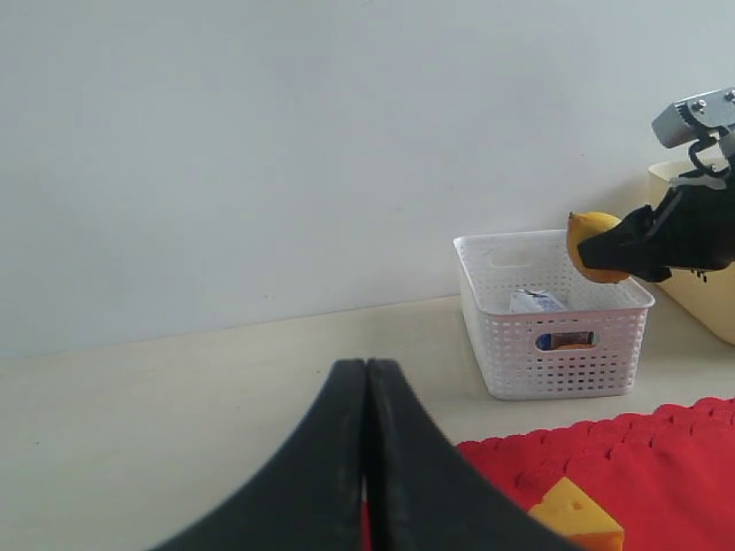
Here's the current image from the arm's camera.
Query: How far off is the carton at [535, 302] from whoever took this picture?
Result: 53.6 centimetres
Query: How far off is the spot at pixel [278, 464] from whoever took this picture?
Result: 7.6 centimetres
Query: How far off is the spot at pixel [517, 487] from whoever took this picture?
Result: 33.9 centimetres
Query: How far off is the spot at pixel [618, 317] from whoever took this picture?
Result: 41.4 centimetres
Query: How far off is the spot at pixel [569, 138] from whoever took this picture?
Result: 59.3 centimetres
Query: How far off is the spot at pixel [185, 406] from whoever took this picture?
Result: 49.1 centimetres
